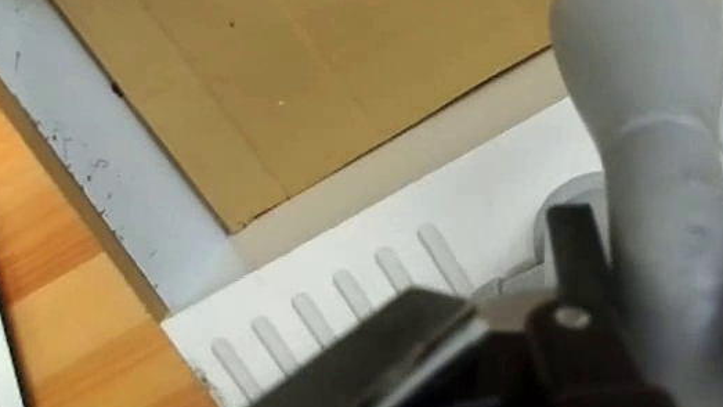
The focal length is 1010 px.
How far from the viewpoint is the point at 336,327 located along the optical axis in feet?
1.32

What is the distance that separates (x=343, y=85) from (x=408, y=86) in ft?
0.10

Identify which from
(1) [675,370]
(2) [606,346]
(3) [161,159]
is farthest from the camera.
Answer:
(3) [161,159]

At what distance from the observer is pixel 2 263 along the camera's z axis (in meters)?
0.41

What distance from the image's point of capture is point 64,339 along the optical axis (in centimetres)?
41.7

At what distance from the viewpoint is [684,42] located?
0.591ft

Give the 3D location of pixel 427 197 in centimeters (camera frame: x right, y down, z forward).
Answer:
(2.5, -0.2, 37.9)

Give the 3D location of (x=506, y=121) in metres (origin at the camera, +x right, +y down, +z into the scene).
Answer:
(0.055, -0.031, 0.381)

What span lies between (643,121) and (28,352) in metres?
0.31

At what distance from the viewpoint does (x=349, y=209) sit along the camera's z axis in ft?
1.32

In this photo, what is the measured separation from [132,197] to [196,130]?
56 mm

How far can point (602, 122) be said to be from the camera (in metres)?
0.18

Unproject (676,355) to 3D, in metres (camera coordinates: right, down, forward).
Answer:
(0.046, 0.022, 0.144)

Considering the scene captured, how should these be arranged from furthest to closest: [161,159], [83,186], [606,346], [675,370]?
[161,159], [83,186], [675,370], [606,346]

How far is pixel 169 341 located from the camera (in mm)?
413

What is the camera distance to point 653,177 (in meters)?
0.16

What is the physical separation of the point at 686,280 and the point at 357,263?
0.821 ft

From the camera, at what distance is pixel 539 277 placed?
358 millimetres

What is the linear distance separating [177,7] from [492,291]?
7.73 inches

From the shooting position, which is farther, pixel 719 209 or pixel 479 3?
pixel 479 3

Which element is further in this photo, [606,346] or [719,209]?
[719,209]

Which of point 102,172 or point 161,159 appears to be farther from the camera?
point 161,159

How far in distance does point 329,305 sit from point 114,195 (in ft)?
0.33
